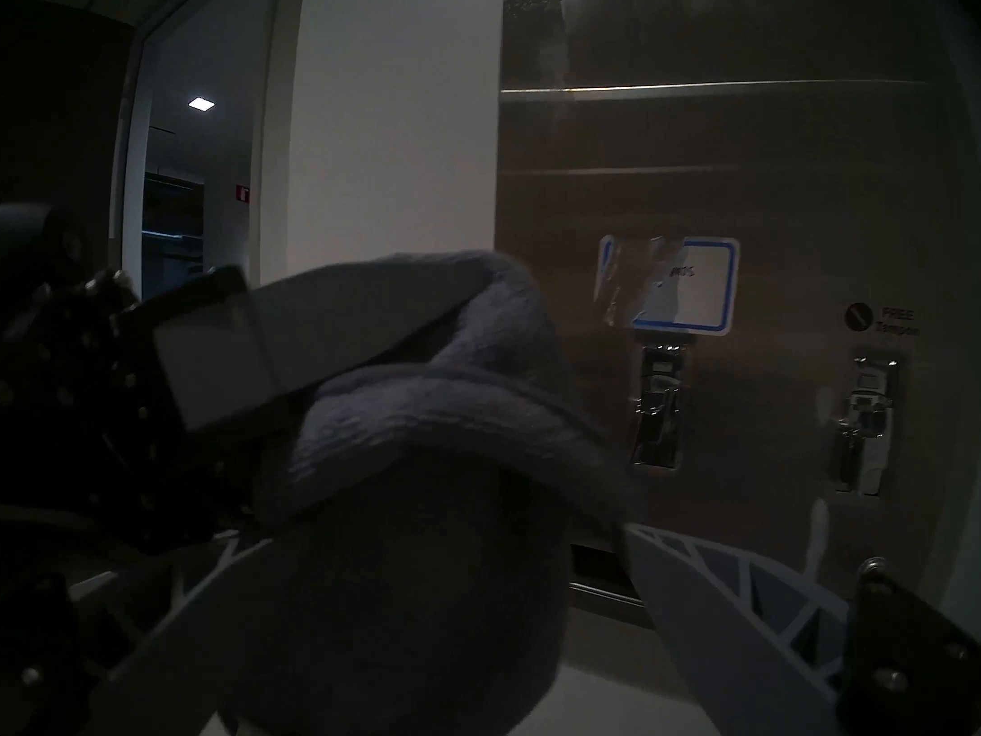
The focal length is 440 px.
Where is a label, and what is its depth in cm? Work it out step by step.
Location: (690, 297)
Edge pixels: (682, 332), (689, 238)
Span in the image = sqrt((689 - 682)**2 + (332 - 238)**2) = 94 px
True span ~ 5.8 cm
Depth = focal length * true span / span in the image = 440 * 5.8 / 94 = 27.1 cm
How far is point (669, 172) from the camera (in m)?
0.254
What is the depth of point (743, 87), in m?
0.223
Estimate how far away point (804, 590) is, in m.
0.064
